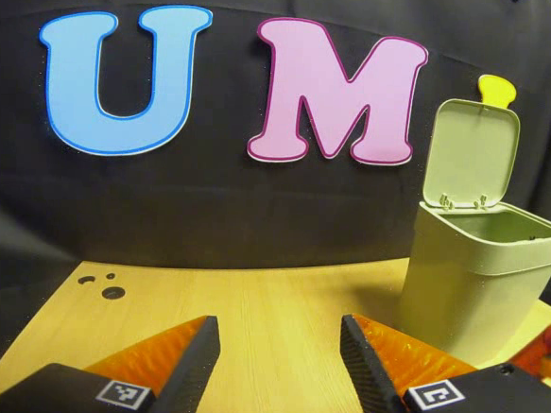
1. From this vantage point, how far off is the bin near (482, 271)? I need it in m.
0.284 metres.
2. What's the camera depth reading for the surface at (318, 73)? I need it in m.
0.491 metres.
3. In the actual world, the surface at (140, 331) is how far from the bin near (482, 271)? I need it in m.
0.551 metres.
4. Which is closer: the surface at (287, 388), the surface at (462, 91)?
The surface at (287, 388).
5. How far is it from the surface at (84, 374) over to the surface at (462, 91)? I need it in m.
0.782 metres.
